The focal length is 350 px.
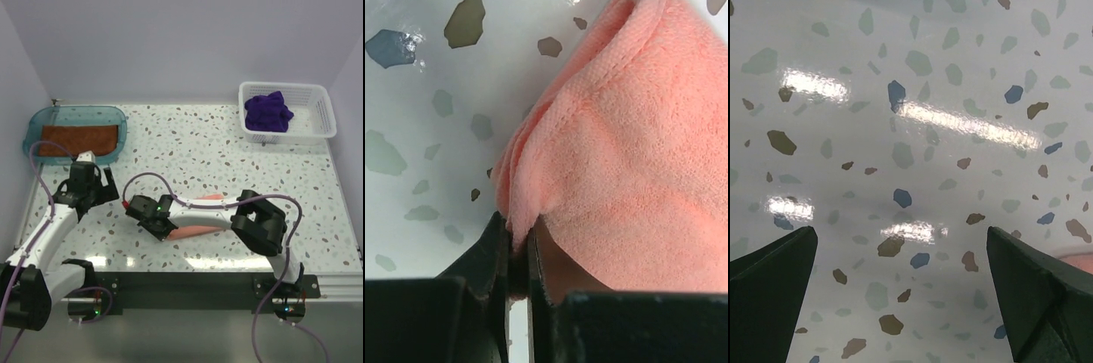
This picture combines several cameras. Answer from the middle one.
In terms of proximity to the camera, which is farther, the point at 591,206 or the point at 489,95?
the point at 591,206

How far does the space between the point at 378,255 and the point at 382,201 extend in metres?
0.031

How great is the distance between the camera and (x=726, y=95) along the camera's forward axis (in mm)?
126

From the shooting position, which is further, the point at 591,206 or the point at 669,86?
the point at 591,206

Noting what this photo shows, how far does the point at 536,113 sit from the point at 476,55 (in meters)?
0.028

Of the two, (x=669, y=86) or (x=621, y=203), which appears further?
(x=621, y=203)

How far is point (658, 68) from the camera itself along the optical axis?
11.6 centimetres

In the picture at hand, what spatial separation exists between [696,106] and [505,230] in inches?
3.15

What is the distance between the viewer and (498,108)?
0.124 m

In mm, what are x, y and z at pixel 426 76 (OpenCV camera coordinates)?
(-41, -36, 114)

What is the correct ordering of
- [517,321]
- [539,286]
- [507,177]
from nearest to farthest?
[539,286] → [507,177] → [517,321]

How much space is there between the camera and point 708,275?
16.5 centimetres

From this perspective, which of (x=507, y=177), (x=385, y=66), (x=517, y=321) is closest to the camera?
(x=385, y=66)

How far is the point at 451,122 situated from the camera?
0.124 m

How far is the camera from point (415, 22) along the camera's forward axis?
105 mm

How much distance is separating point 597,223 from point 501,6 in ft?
0.294

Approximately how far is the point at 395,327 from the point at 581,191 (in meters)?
0.111

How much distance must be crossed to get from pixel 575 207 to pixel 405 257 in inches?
3.18

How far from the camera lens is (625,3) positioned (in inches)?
4.28

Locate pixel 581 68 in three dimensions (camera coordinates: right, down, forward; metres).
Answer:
(0.011, -0.038, 0.115)

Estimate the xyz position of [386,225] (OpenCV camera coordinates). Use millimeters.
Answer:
(-69, 19, 143)

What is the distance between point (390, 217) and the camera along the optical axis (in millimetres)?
141

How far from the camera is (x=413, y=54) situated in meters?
0.110
